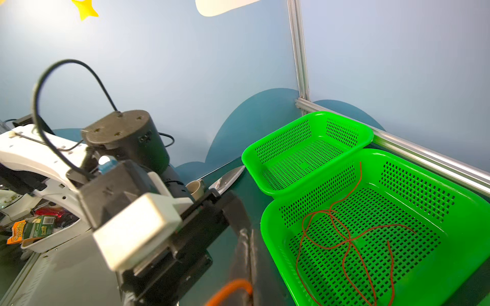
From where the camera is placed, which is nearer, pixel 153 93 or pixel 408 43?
pixel 408 43

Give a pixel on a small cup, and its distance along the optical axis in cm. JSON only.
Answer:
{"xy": [196, 188], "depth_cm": 64.7}

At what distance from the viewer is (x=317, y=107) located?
0.74m

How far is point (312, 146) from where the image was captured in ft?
2.29

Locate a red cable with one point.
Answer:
(344, 238)

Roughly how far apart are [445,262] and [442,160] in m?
0.21

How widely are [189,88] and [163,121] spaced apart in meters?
0.16

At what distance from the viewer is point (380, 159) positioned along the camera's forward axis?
0.45 metres

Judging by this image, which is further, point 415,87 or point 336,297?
point 415,87

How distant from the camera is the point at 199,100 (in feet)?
2.27

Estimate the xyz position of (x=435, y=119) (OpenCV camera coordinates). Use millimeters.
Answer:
(472, -54, 424)

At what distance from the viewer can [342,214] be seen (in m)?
0.46

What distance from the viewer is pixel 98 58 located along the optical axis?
0.53 metres

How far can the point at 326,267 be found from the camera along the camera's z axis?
37.8cm

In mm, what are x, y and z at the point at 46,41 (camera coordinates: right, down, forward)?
(-561, -266, 480)

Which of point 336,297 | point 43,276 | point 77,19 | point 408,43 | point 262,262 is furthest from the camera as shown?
point 43,276

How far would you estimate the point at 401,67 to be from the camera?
449 mm

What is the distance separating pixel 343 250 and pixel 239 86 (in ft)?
2.02

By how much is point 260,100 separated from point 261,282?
2.486 feet
